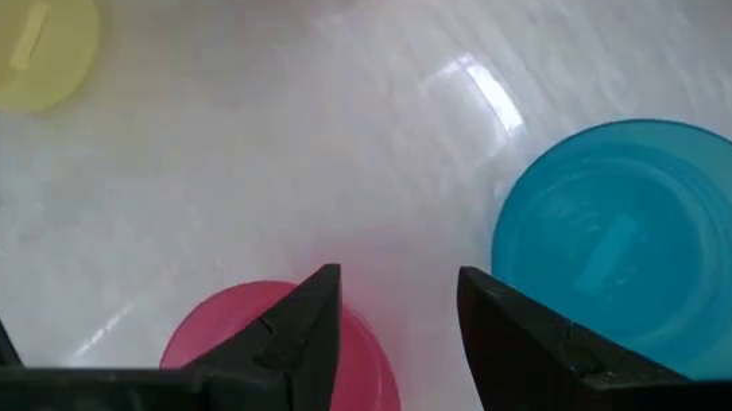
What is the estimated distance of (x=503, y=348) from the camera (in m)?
0.078

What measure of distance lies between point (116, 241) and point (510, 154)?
9.82 inches

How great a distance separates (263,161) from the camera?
265mm

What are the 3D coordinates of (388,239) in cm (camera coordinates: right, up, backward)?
(1.3, -1.9, -25.2)

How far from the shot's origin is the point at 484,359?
0.087m

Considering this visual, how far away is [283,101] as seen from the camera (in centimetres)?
26.3

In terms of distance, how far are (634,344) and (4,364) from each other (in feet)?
1.251

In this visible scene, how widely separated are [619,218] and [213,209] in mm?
229

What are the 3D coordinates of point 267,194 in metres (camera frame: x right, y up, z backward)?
(-0.060, 0.007, -0.265)

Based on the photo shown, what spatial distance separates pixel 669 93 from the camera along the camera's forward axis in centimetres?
23.4

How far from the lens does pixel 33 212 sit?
28.5cm

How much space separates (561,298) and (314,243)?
0.452ft

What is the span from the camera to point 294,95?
10.32 inches

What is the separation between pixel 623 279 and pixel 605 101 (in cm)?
9.5

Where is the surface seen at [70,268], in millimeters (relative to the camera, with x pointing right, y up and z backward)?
(-195, -42, -281)

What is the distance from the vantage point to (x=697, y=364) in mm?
212

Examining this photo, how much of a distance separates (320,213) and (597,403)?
21.6 centimetres

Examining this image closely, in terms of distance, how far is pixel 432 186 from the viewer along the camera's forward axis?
0.818 feet
